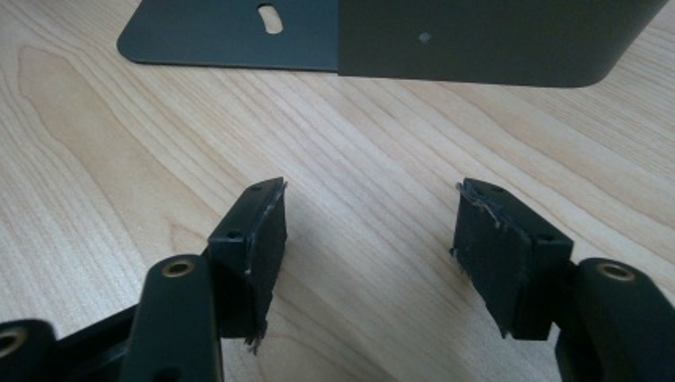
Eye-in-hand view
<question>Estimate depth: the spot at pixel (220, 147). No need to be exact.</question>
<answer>That's 13 cm.</answer>
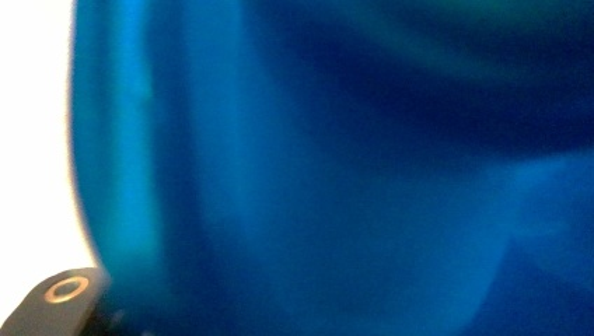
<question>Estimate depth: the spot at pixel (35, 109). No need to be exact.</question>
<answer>That's 19 cm.</answer>
